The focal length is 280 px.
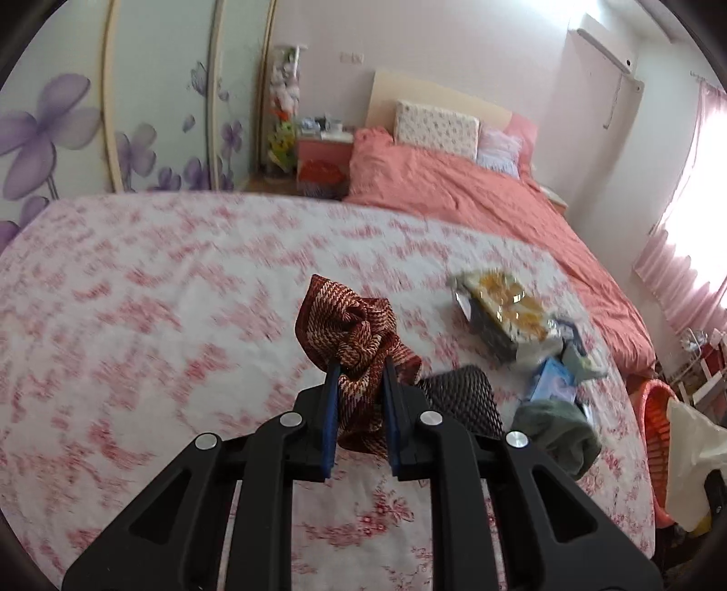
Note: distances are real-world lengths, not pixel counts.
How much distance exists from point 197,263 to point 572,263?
143.6 centimetres

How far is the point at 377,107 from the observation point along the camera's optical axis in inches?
71.89

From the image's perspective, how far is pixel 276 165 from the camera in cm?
208.9

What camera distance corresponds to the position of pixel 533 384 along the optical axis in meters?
0.221

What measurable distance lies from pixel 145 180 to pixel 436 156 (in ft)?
5.865

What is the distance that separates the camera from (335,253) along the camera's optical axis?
1.086ft

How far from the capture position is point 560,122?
1787mm

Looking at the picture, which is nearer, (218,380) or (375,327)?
(375,327)

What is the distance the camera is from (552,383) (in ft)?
0.715

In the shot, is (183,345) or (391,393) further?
(183,345)

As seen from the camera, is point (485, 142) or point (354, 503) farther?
point (485, 142)

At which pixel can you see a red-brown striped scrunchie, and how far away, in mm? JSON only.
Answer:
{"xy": [355, 334], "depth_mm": 123}

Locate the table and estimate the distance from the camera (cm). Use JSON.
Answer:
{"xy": [136, 318], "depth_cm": 20.8}

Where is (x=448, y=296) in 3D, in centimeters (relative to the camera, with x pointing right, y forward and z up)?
(9.9, 31.2, 0.0)

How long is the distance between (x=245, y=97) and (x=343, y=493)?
2.254 meters

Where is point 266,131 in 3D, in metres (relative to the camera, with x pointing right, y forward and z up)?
(-0.800, 1.955, 1.387)

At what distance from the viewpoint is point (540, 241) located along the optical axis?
1163 mm

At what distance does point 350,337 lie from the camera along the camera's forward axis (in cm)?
12.2

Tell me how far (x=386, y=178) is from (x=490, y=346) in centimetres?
119.8
